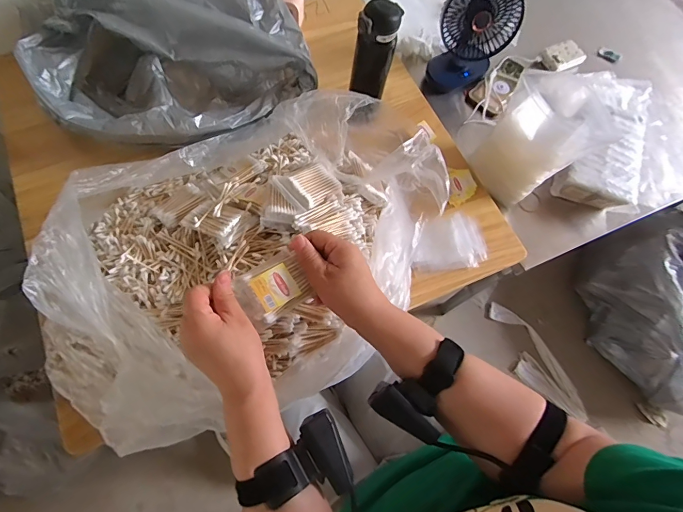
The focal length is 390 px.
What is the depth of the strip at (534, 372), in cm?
111.9
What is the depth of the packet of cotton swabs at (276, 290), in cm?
42.1
